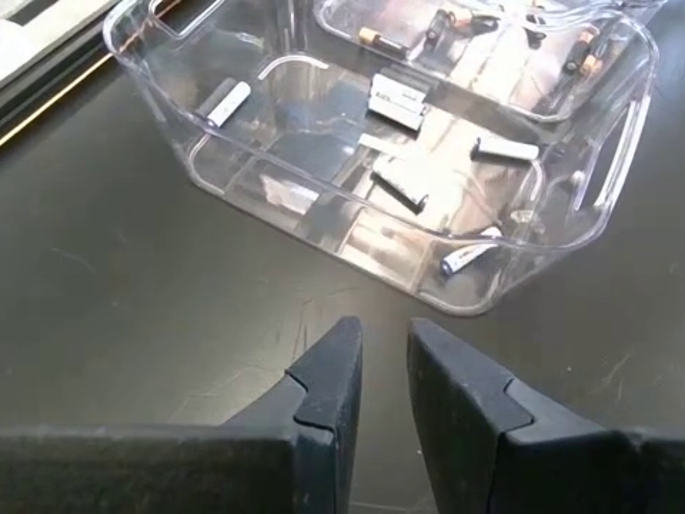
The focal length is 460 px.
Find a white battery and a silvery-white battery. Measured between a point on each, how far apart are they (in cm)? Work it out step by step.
White battery: at (233, 100), depth ≈ 32.8 cm
Silvery-white battery: at (490, 144), depth ≈ 32.2 cm
Gap in the image plane ≈ 18.4 cm
Depth gap = 32.8 − 32.2 = 0.6 cm
Distance = √(gap in the image plane² + depth gap²) = √(18.4² + 0.6²) = 18.4 cm
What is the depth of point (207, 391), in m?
0.25
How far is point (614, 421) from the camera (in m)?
0.25
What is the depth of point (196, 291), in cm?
27.4
